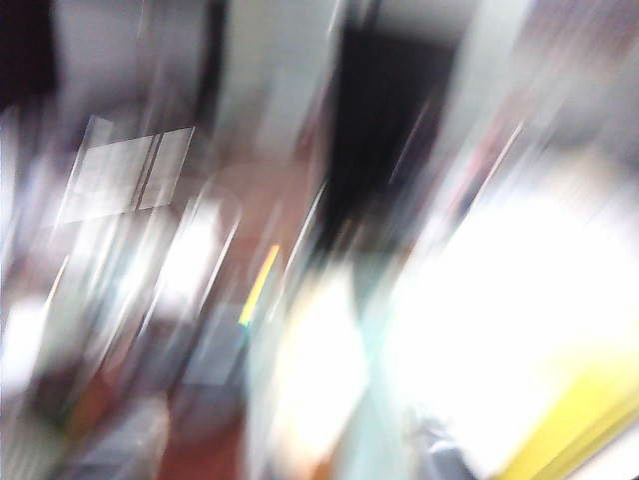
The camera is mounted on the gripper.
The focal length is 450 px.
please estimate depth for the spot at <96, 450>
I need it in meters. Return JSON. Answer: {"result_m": 0.081}
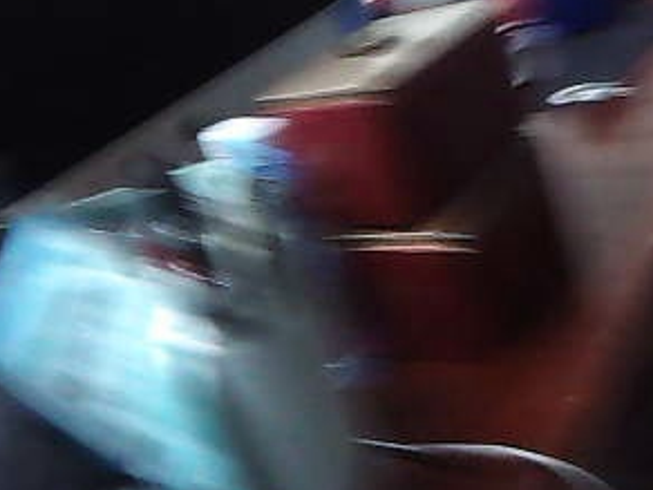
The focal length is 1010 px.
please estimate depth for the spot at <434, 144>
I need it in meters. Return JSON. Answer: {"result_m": 0.618}
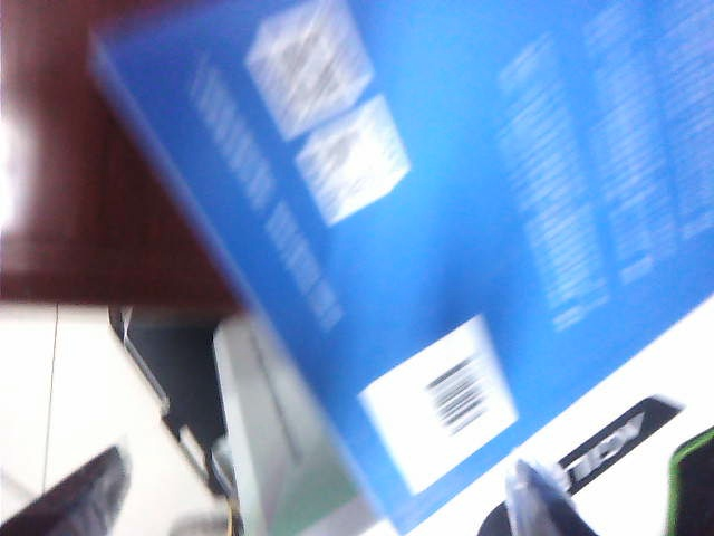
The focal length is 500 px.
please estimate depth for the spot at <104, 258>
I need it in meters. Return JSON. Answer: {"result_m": 0.129}
